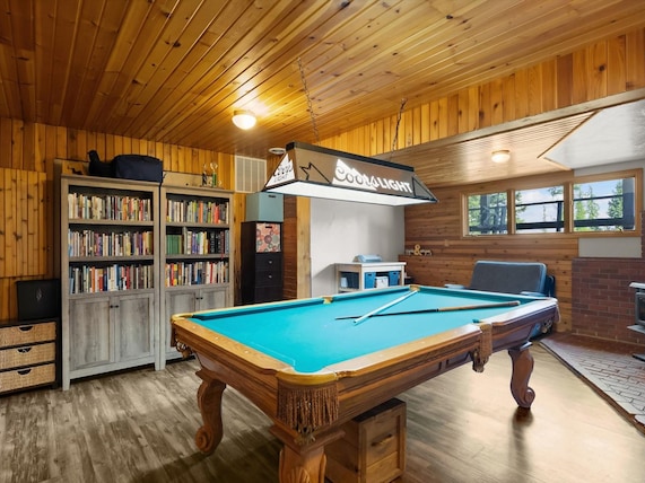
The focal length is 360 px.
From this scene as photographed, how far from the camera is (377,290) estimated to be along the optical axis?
3409mm

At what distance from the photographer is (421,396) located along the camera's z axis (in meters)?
3.01

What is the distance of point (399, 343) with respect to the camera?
175 cm

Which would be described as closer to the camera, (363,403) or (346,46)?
(363,403)

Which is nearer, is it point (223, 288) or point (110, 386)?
point (110, 386)

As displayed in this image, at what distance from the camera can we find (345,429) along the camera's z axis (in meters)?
1.83

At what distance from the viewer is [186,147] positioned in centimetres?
444

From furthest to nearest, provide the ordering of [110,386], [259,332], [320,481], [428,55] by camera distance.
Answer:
1. [110,386]
2. [428,55]
3. [259,332]
4. [320,481]

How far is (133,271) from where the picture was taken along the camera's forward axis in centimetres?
367

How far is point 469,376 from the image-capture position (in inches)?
136

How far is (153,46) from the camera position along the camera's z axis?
217 centimetres

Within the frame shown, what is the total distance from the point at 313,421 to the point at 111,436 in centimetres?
195

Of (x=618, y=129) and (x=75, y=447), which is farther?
(x=618, y=129)

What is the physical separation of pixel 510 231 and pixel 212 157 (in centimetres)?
467

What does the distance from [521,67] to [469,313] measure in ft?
5.74

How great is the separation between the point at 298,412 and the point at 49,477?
1769mm

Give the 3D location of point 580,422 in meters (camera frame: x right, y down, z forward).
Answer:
(1.81, 1.27, 2.54)

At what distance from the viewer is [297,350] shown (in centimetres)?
165

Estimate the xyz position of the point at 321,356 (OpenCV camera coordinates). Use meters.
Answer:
(-0.01, 0.50, 1.56)

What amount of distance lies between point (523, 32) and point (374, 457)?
247 centimetres

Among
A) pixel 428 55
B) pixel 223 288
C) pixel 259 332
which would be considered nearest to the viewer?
pixel 259 332

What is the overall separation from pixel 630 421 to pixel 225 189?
4368mm

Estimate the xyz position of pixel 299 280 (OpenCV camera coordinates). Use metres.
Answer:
(-0.33, 0.55, 5.07)
